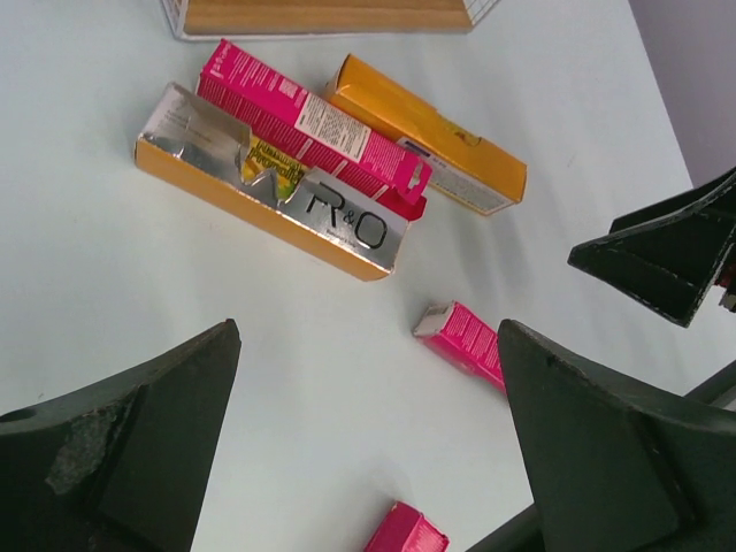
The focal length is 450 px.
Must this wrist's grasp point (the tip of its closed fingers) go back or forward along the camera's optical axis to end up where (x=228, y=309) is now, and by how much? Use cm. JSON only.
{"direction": "forward", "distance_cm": 15.9}

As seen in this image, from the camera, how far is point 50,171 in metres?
0.28

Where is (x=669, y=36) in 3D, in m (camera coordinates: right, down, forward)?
(0.456, -0.373, 0.681)

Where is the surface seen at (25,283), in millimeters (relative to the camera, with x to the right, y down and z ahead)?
(-201, 2, 259)

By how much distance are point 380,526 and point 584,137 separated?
47.8 centimetres

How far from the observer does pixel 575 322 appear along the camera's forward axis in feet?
1.53

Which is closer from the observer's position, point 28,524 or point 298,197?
point 28,524

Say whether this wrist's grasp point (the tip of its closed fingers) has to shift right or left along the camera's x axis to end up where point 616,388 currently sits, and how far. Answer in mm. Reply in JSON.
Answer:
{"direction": "right", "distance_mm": 50}

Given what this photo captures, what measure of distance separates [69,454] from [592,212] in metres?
0.55

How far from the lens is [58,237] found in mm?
270

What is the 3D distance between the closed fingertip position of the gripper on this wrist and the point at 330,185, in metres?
0.19

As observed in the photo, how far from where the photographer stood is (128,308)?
11.05 inches

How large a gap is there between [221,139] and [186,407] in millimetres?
222

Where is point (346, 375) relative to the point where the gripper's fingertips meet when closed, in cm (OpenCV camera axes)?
(-1.7, 5.5, 19.1)

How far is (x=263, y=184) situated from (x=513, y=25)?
1.288 feet

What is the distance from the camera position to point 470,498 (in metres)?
0.37

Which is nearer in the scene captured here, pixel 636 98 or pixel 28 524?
pixel 28 524

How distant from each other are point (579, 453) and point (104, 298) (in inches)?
10.99

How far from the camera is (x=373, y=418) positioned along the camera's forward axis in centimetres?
34.3

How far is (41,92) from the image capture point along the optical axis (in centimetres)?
28.1

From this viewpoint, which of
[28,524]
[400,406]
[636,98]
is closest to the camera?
[28,524]

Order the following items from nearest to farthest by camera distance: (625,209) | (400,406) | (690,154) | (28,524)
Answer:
(28,524) → (400,406) → (625,209) → (690,154)

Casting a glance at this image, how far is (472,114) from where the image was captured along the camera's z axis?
453 mm

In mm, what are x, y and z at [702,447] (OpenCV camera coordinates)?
(42, 22, 57)

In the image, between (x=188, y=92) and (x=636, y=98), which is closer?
(x=188, y=92)

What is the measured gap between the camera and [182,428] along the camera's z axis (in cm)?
10.7

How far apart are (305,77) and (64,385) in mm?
284
